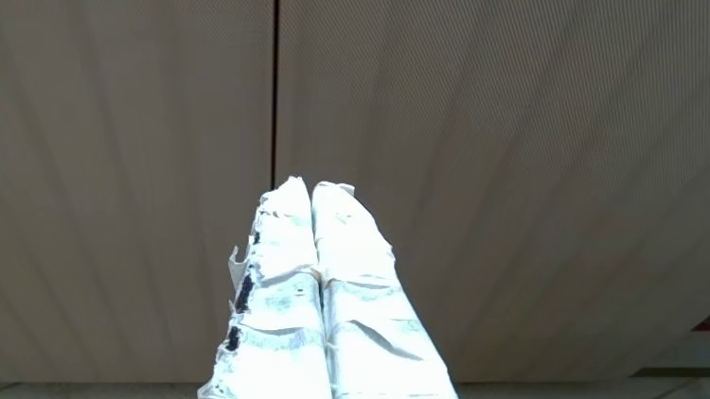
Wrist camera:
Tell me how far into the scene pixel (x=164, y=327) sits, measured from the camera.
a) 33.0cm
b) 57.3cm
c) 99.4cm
b
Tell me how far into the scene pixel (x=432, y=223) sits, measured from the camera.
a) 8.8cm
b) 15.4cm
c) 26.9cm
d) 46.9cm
d
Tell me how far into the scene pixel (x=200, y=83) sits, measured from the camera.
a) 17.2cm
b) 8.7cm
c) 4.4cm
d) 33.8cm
d
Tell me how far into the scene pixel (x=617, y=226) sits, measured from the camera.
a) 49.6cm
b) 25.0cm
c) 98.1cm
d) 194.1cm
a
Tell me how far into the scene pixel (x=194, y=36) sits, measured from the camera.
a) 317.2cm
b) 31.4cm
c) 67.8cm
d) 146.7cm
b
